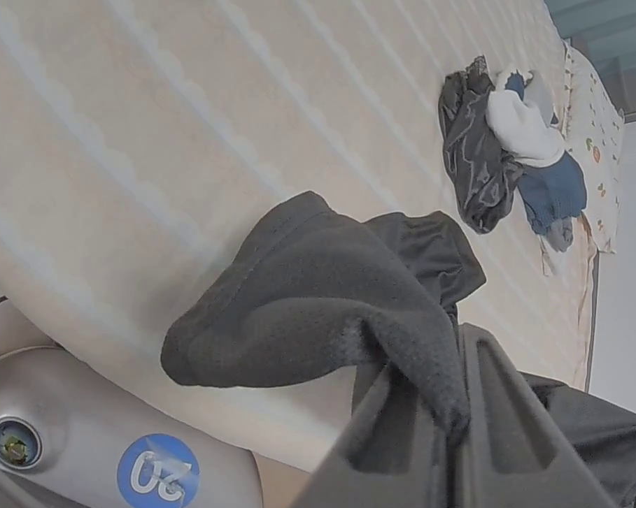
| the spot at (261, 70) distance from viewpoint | 0.297 metres |
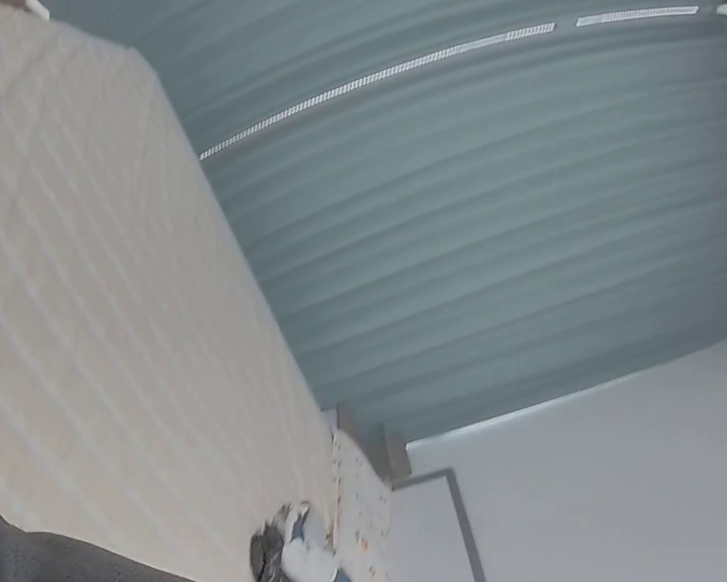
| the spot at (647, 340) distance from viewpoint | 2.125 metres |
